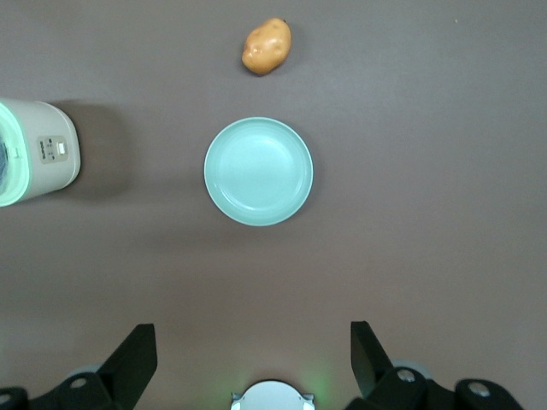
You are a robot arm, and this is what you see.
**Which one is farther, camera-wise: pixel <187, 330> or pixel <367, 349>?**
pixel <187, 330>

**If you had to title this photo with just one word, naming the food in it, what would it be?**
Potato

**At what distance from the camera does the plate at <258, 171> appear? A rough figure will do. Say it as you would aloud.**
six hundred eleven millimetres

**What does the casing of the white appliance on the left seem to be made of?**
It looks like it's made of smooth plastic.

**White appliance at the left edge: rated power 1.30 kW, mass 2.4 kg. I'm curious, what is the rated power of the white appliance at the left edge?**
Its rated power is 1.30 kW.

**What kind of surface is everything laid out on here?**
A plain grey surface

